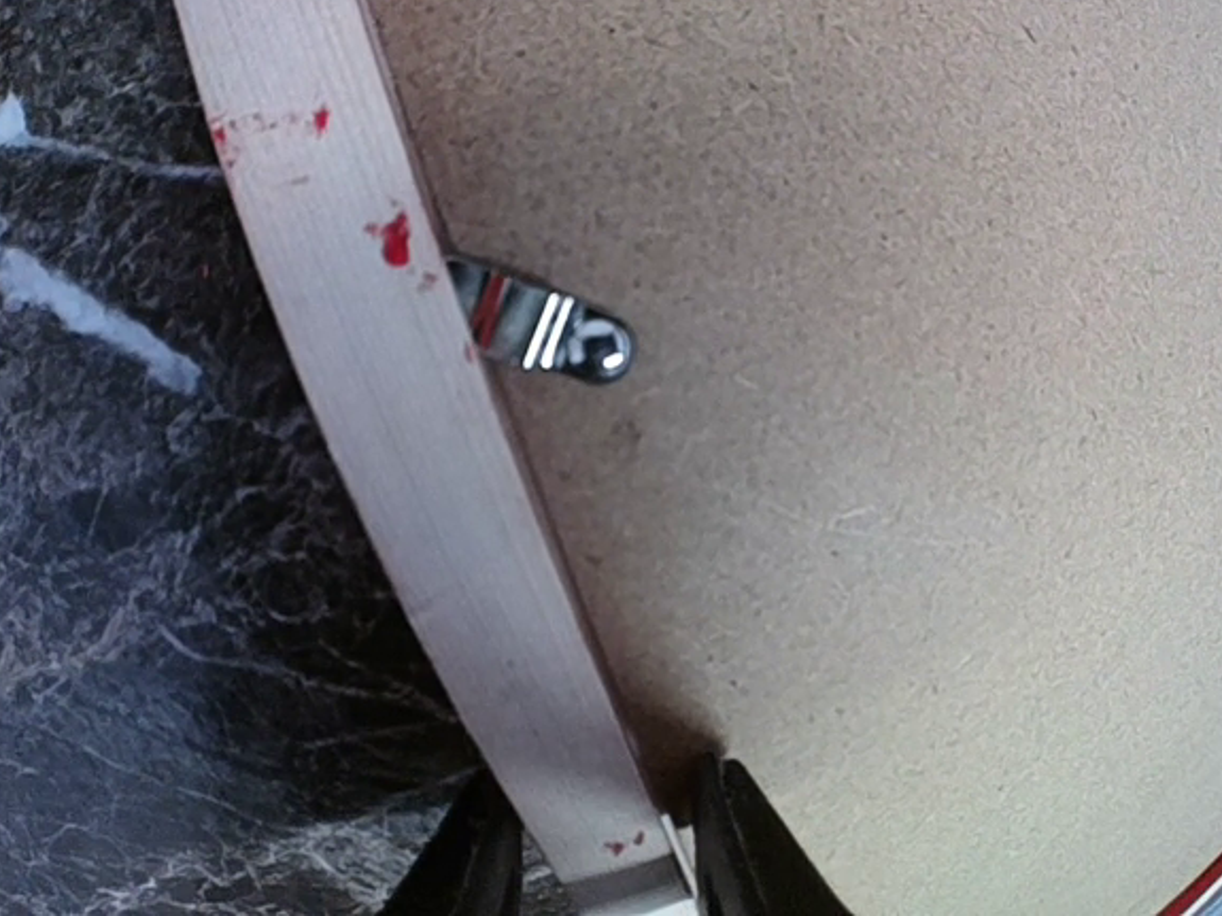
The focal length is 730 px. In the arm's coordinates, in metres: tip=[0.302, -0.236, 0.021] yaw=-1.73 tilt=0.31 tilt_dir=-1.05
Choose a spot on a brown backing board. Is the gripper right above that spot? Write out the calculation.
Brown backing board: at (919, 173)
Spot straight below the gripper: (608, 795)
Gap right in the picture ~ 0.043 m
Gap up in the picture ~ 0.083 m
Picture right, in the arm's axes = (cos(yaw), sin(yaw)) = (cos(-1.73), sin(-1.73)) = (-0.159, -0.987)
Picture up, in the arm's axes = (-sin(yaw), cos(yaw)) = (0.987, -0.159)
Move = gap right * picture right + gap up * picture up = 0.043 * (-0.159, -0.987) + 0.083 * (0.987, -0.159) = (0.075, -0.056) m
Goal = tip + move = (0.302, -0.236) + (0.075, -0.056) = (0.377, -0.292) m
Distance to move = sqrt(0.075**2 + (-0.056)**2) = 0.094 m
Lined up (within 0.02 m)? 0.094 >= 0.02, so no
